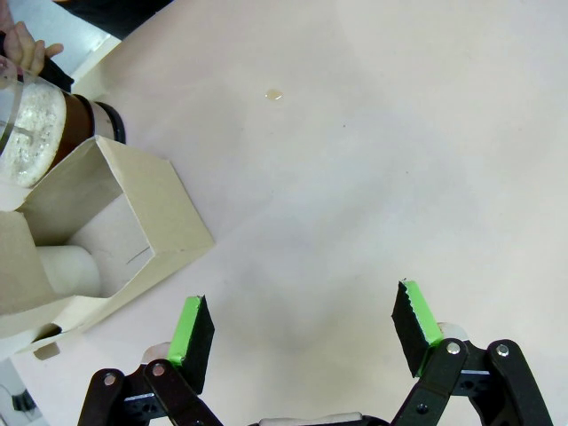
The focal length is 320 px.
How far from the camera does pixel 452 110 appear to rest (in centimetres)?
22.8

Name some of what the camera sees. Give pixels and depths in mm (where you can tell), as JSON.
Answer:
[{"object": "pot", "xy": [40, 124], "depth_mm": 178}, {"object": "brown cardboard carrier", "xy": [134, 232]}, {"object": "small droplet", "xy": [276, 92], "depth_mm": 251}]

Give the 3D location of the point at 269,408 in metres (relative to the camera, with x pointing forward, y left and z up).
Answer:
(0.236, 0.012, -0.159)

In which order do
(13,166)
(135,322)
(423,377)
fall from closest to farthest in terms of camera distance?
(423,377) → (13,166) → (135,322)

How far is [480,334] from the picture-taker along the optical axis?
0.214m

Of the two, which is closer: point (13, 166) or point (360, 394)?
point (13, 166)

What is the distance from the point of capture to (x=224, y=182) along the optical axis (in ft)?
0.829

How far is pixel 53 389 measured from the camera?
272 mm

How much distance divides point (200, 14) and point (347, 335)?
0.322 m

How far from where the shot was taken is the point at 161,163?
0.239 metres

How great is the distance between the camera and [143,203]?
177mm

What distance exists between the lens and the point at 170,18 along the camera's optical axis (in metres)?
0.273

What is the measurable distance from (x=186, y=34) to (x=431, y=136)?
9.56 inches

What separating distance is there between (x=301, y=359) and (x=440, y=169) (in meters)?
0.184

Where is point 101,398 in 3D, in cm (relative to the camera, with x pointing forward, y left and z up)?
(7.5, 5.5, -5.5)

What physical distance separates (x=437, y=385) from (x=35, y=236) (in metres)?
0.298

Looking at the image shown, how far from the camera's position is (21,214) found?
171 millimetres

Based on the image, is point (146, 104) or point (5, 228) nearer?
point (5, 228)
